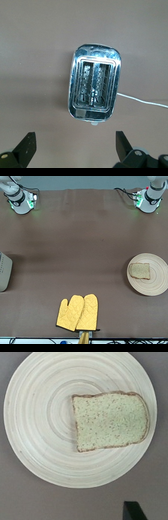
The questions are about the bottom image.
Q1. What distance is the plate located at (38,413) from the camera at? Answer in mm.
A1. Maybe 590mm.

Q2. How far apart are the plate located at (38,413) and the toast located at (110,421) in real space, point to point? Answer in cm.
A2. The distance is about 14.6cm.

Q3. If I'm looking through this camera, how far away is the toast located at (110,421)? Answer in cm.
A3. Approximately 58.4cm.

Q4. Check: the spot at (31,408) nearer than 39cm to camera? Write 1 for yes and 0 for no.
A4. 0

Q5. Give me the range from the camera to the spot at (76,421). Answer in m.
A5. Maybe 0.589m.

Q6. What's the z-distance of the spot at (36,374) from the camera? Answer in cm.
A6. The camera is 56.5cm from the spot at (36,374).

